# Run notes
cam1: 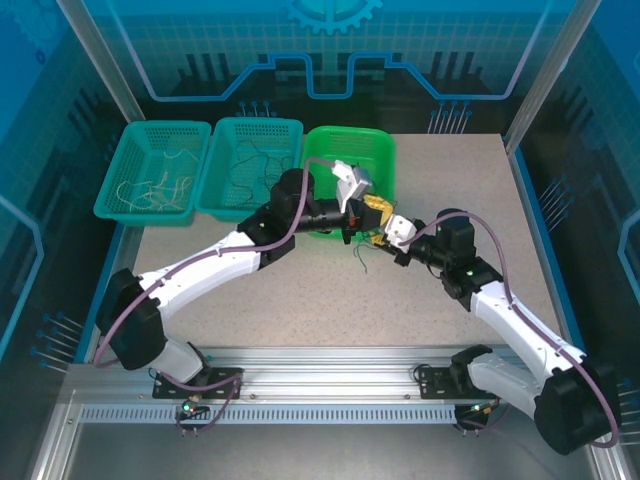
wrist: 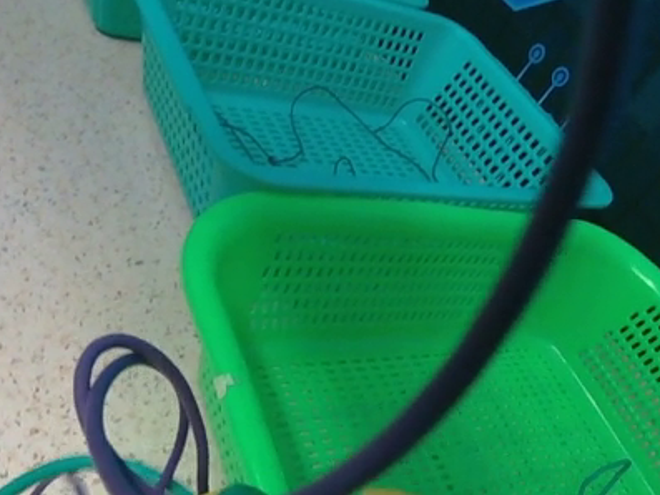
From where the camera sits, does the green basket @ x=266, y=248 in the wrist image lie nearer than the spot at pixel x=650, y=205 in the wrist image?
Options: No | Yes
Yes
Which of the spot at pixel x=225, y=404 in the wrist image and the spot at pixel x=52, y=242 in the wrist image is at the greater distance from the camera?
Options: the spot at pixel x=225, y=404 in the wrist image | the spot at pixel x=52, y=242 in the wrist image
the spot at pixel x=52, y=242 in the wrist image
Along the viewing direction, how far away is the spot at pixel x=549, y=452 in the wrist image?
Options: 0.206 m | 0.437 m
0.437 m
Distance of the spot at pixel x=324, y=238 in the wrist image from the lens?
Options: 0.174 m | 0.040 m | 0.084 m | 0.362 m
0.362 m
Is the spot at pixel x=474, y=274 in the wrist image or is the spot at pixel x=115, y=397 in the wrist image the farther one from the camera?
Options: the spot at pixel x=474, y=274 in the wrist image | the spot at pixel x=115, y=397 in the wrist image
the spot at pixel x=474, y=274 in the wrist image
